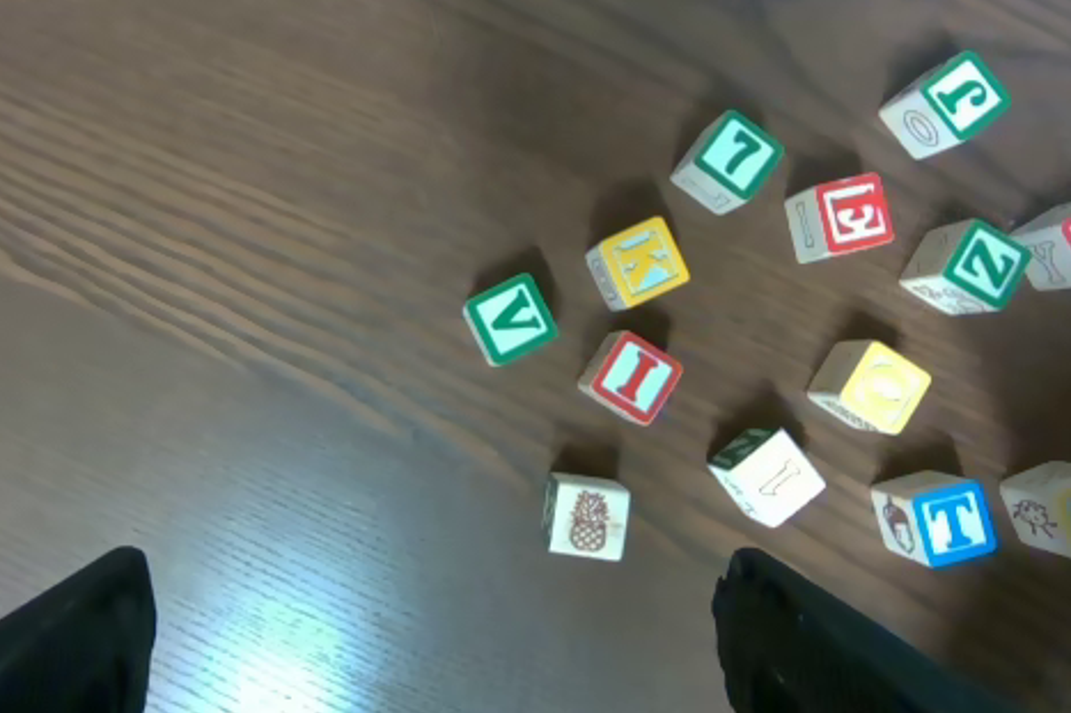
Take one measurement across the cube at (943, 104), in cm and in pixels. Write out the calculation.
True size: about 3.3 cm
Edge pixels: (921, 76), (969, 137)
Apparent size = sqrt((969 - 921)^2 + (137 - 76)^2) = 78 px
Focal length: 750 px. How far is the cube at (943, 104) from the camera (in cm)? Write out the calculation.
Depth = focal length * true size / apparent size = 750 * 3.3 / 78 = 31.7 cm
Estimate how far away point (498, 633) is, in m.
0.337
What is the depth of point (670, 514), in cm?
33.9
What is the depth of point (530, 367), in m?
0.342
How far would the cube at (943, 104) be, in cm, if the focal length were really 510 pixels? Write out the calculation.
Depth = focal length * true size / apparent size = 510 * 3.3 / 78 = 21.6 cm
